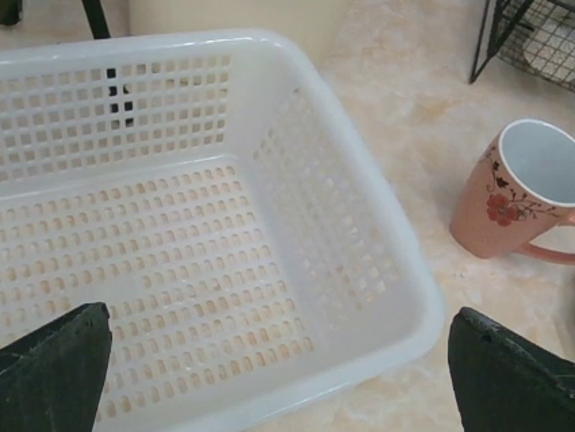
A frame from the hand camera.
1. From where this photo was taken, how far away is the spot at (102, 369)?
5.6 inches
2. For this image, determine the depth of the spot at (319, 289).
16.5 inches
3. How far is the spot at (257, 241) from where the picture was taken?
17.9 inches
